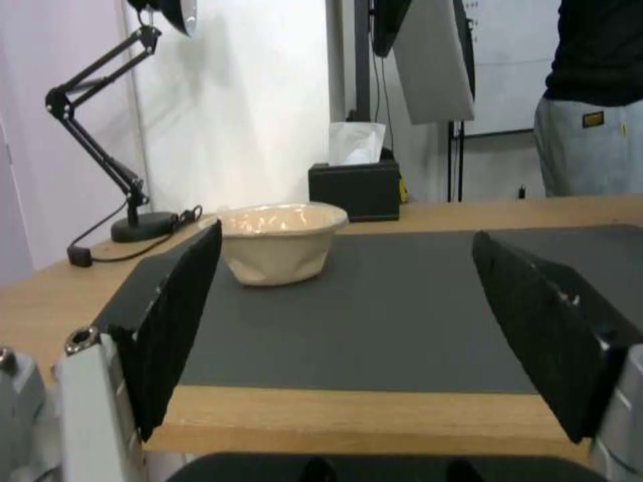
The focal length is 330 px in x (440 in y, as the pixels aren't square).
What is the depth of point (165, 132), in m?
0.904
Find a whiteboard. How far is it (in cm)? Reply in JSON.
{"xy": [514, 32], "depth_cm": 244.9}
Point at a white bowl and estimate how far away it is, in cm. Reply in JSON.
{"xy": [278, 243], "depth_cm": 42.2}
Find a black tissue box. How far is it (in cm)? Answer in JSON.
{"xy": [365, 189], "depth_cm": 71.1}
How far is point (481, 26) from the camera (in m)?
2.454
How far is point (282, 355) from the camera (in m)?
0.339
